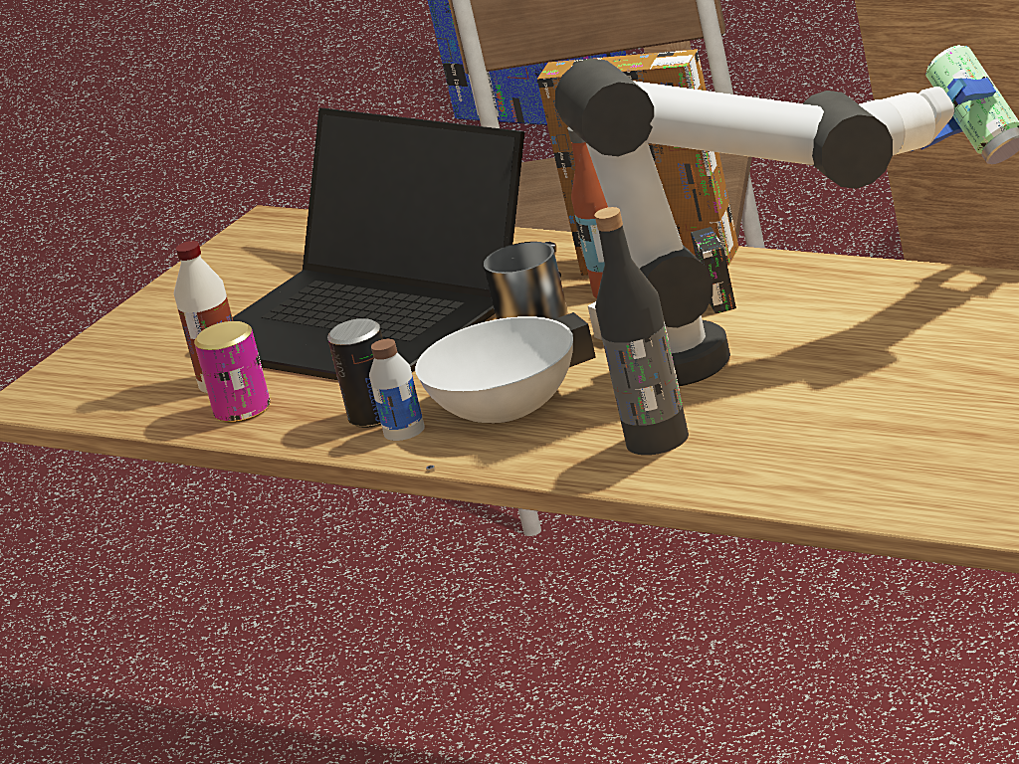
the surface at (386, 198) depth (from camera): 19.7 ft.
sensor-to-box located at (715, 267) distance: 18.7 ft.
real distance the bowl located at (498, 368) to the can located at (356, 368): 0.6 ft.
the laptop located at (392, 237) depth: 19.6 ft.
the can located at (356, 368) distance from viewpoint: 18.3 ft.
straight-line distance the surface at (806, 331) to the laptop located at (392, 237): 2.1 ft.
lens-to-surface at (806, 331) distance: 18.4 ft.
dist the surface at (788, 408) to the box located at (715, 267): 1.1 ft.
